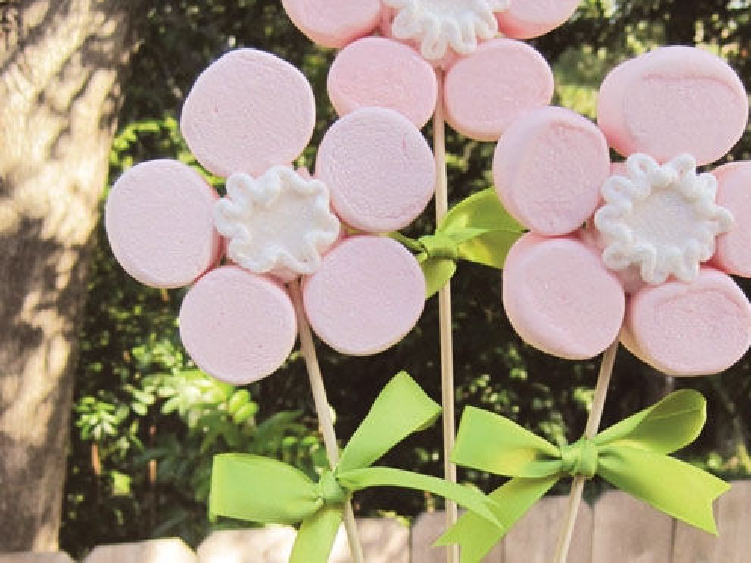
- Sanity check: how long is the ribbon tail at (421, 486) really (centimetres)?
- 3.9 centimetres
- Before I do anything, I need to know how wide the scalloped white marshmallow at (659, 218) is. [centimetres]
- 3.2 centimetres
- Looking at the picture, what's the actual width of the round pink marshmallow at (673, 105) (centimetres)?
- 3.6 centimetres
